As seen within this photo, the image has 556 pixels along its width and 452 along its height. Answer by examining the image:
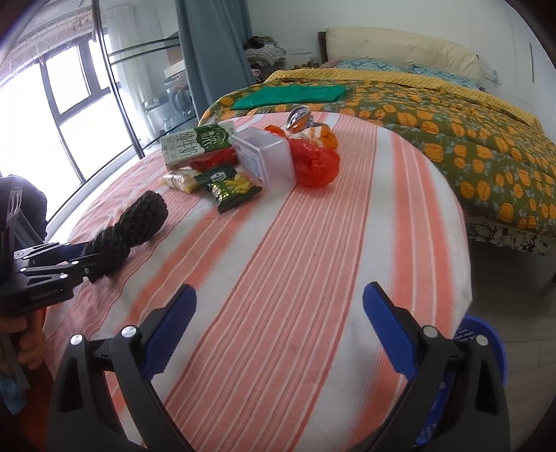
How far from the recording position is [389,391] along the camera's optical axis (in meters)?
0.084

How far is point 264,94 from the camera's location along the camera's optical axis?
660 millimetres

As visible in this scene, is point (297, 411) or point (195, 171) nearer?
point (297, 411)

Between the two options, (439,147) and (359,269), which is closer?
(359,269)

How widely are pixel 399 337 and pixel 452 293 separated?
95 mm

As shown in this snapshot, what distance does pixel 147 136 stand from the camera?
2461 millimetres

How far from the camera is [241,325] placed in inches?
5.26

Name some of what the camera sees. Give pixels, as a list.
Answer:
- blue basket [497,346]

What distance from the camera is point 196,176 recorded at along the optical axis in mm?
257

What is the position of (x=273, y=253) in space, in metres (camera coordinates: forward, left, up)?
(0.176, 0.004, -0.020)

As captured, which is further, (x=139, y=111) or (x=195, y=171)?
(x=139, y=111)

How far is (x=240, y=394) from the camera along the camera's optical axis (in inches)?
3.88

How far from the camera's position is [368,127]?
14.12 inches

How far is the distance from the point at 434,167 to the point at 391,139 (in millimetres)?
103

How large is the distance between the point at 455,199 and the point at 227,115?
0.637 metres

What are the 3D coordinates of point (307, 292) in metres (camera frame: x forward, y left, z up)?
(0.145, -0.020, -0.044)

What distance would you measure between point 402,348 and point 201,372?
119mm

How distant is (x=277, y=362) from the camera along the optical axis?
11.2 centimetres
